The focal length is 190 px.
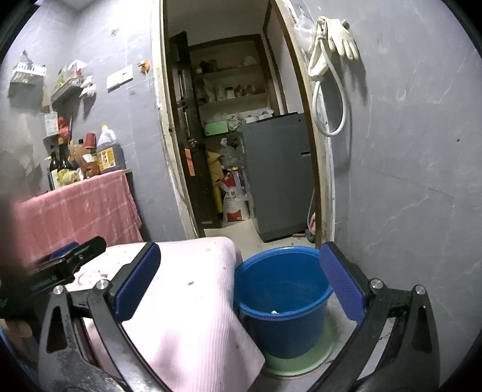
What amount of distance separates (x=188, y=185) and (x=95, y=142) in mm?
603

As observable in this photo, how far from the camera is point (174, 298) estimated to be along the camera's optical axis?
10.70 inches

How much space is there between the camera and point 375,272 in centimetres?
60.3

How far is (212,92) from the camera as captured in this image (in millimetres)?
1905

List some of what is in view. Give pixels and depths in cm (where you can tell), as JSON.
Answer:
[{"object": "pink cloth", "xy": [187, 301], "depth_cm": 26.3}, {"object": "small white scrap", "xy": [274, 312]}, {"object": "blue bucket", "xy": [280, 277], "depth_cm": 53.7}]

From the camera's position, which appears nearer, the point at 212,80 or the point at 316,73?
the point at 316,73

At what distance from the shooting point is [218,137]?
1.824 meters

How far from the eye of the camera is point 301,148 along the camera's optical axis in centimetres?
117.1

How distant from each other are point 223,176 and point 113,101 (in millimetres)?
1240

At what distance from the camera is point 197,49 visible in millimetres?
1708

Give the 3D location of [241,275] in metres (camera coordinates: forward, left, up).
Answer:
(0.463, -0.009, -0.227)

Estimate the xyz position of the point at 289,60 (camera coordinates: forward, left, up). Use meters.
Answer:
(1.222, -0.445, 1.103)

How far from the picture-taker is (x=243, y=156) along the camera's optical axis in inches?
54.16

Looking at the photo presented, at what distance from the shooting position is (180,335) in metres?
0.198

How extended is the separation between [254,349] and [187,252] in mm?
284

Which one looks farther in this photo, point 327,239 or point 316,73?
point 327,239

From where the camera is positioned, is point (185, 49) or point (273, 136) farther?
point (185, 49)

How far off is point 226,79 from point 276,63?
0.623 meters
